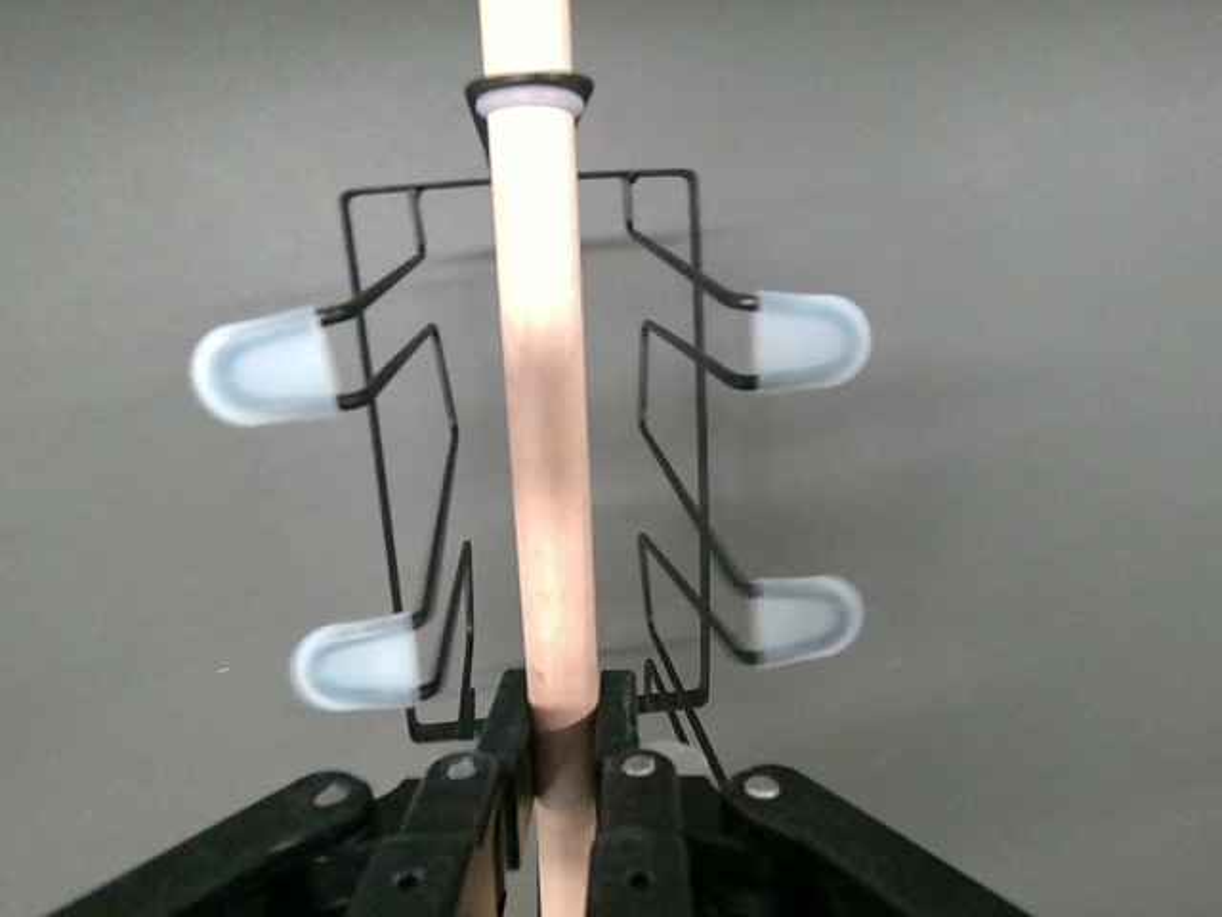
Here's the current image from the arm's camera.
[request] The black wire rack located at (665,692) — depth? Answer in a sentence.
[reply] The picture puts the black wire rack located at (665,692) at a depth of 38.8 cm.
